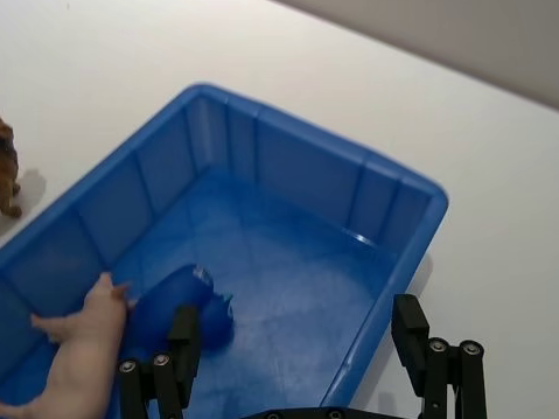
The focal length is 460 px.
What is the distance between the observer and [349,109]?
1.334 feet

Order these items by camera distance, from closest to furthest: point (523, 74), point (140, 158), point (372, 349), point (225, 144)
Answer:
point (372, 349) < point (140, 158) < point (225, 144) < point (523, 74)

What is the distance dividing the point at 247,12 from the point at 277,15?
0.032m

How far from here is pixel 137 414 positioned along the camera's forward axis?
13.3cm

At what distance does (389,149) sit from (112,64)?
0.269 m

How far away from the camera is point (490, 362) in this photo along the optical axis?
0.915 feet

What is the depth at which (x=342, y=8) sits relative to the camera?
482 mm

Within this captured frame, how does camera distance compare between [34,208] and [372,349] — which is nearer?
[372,349]

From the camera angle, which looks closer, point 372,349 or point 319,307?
point 372,349

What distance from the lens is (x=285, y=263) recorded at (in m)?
0.309

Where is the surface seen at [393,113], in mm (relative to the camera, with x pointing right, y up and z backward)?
(101, 85, -404)

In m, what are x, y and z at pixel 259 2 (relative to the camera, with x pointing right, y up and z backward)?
(-0.022, 0.229, -0.502)

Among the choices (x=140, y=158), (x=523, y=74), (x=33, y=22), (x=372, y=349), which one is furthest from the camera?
(x=33, y=22)

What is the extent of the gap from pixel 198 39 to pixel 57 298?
0.297 m

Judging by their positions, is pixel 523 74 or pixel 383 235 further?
pixel 523 74

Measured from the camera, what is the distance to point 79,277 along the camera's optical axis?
0.278 meters

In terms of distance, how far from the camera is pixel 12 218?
0.331 m

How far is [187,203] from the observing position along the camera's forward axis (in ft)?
1.089

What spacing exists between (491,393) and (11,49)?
49.5cm

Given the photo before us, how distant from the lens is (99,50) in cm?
44.2

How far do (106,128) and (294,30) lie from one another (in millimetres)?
218

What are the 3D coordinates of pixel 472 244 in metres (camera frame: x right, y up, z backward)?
(0.138, -0.025, -0.328)

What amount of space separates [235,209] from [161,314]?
0.105 metres
